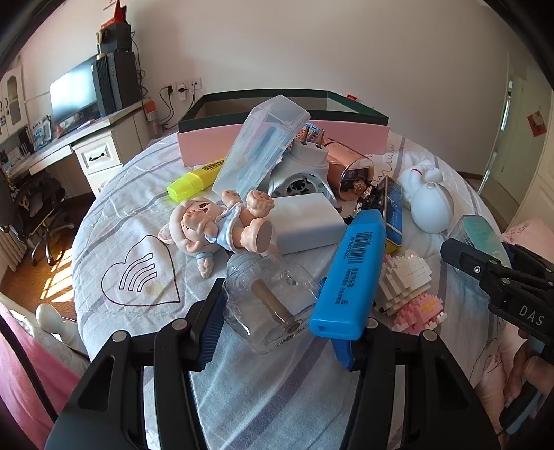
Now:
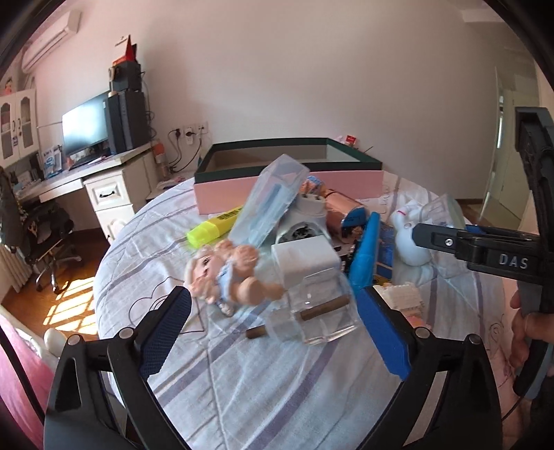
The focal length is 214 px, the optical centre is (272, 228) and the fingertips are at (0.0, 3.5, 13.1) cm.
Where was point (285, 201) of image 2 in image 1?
[280, 146]
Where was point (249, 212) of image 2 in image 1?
[238, 159]
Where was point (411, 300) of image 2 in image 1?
[421, 275]
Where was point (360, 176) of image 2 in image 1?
[364, 129]
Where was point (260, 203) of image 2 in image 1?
[250, 148]
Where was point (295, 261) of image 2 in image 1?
[292, 221]
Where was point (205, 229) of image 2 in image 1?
[188, 181]
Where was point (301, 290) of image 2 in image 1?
[295, 258]
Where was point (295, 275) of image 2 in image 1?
[291, 237]
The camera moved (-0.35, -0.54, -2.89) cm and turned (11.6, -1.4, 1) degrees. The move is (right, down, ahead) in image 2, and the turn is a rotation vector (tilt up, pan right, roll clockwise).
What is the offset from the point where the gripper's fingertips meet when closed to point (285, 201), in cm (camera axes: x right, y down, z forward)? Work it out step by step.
Same point in image 1: (280, 146)
Lens distortion: small
Without the rotation = (280, 146) rotated by (-11.6, 1.4, -1) degrees = (284, 192)
Shift in y = 192 − 201 = -9 px, too small to triangulate
Depth by eye ≈ 17.7 cm
Right of the camera = (x − centre x) × depth ÷ focal length = (285 − 272) × 17.7 ÷ 214 = 1.1 cm
Down from the camera = (y − centre y) × depth ÷ focal length = (201 − 228) × 17.7 ÷ 214 = -2.2 cm
From the fingertips = (right, down, depth) − fingertips = (1.1, -2.2, 17.7) − (0.0, 3.5, 13.1) = (1.1, -5.7, 4.6) cm
Between the fingers? no
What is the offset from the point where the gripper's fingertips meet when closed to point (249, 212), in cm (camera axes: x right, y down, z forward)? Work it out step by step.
Same point in image 1: (238, 159)
Lens distortion: small
Without the rotation = (238, 159) rotated by (-11.6, 1.4, -1) degrees = (244, 205)
Shift in y = 205 − 212 = -7 px, too small to triangulate
Depth by eye ≈ 18.6 cm
Right of the camera = (x − centre x) × depth ÷ focal length = (249 − 272) × 18.6 ÷ 214 = -2.0 cm
Down from the camera = (y − centre y) × depth ÷ focal length = (212 − 228) × 18.6 ÷ 214 = -1.4 cm
From the fingertips = (right, down, depth) − fingertips = (-2.0, -1.4, 18.6) − (0.0, 3.5, 13.1) = (-2.0, -4.9, 5.5) cm
Between the fingers? no
